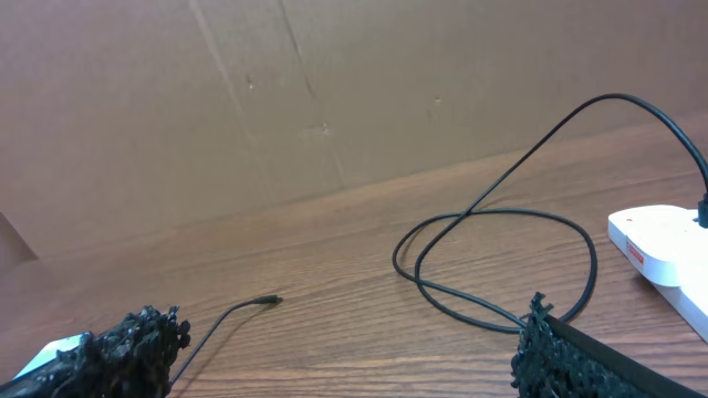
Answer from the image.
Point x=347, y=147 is 7 centimeters above the table.
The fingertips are 18 centimeters off the table.
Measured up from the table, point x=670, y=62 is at 7 centimeters.
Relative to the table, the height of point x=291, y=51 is 25 centimeters.
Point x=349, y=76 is 19 centimeters above the table.
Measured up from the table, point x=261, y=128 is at 15 centimeters.
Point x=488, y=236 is 0 centimeters above the table.
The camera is 25 centimeters above the table.
